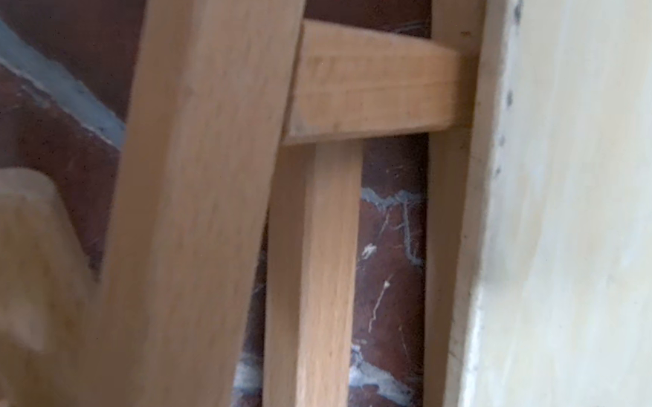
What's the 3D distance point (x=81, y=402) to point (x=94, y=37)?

2.7 in

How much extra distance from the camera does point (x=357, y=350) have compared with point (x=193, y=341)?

3.2 in

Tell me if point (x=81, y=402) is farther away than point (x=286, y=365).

no

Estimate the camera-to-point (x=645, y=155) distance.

5.0 in

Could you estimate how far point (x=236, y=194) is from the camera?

2.8 in

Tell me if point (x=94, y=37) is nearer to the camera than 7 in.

yes

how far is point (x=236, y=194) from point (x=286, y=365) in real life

2.3 in

